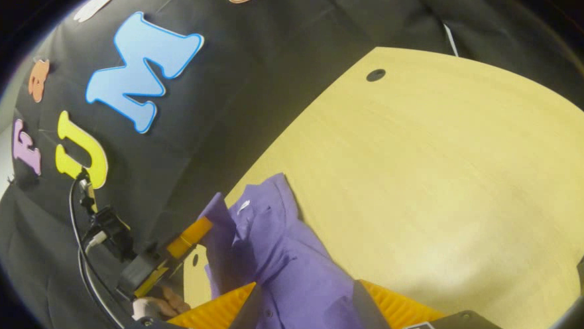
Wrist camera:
Which is closer: the point at x=388, y=324, the point at x=170, y=75?
[A] the point at x=388, y=324 [B] the point at x=170, y=75
Answer: A
Which is closer: the point at x=418, y=212, the point at x=329, y=32?
[A] the point at x=329, y=32 [B] the point at x=418, y=212
Answer: B
Which is closer: the point at x=150, y=89, the point at x=347, y=144?
[A] the point at x=150, y=89 [B] the point at x=347, y=144
Answer: B
How far from the point at x=150, y=89 is the point at x=388, y=324?
[A] 1.415 metres [B] 0.681 metres
Answer: B
